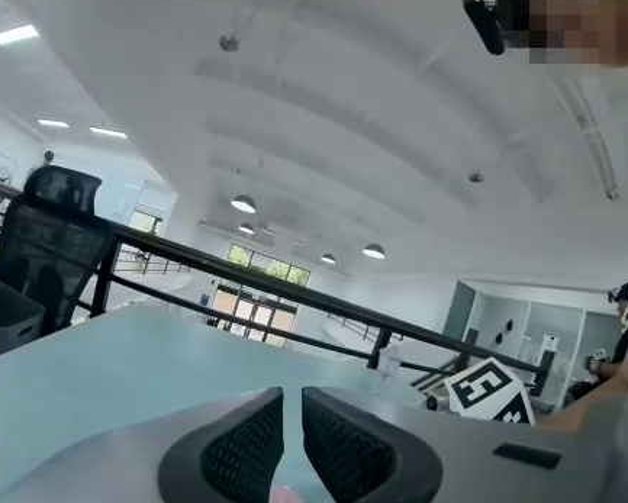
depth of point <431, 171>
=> 378 centimeters.
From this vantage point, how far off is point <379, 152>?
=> 377 centimeters.
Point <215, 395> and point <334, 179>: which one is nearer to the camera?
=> Point <215, 395>.
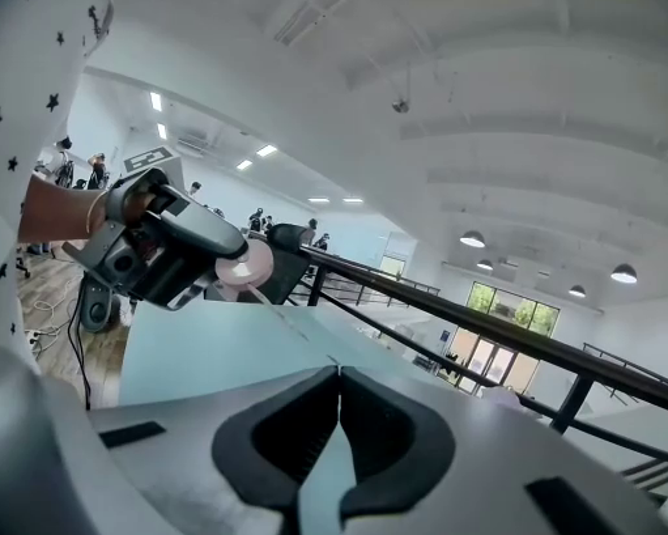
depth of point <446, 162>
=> 351 centimeters.
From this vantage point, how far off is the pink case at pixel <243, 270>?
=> 15 centimeters.
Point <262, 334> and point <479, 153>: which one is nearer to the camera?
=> Point <262, 334>.
